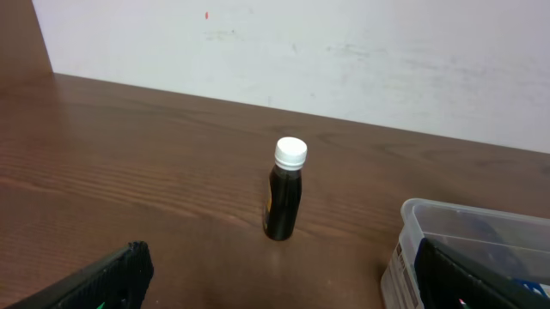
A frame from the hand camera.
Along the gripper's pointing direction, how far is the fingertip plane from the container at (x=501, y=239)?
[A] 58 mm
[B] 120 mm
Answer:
[B] 120 mm
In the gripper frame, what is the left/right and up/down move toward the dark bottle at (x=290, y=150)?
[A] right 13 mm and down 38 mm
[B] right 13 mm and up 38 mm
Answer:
[A] right 13 mm and down 38 mm
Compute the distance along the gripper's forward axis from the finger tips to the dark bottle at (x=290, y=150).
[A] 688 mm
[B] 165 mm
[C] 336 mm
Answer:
[B] 165 mm
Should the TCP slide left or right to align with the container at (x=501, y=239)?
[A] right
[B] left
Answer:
[A] right
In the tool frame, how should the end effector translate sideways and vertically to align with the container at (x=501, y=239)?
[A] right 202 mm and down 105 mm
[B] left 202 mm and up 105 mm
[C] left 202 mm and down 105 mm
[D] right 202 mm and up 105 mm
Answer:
[A] right 202 mm and down 105 mm
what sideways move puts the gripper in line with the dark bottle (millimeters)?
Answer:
right 13 mm
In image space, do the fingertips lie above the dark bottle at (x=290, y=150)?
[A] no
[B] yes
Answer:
[A] no
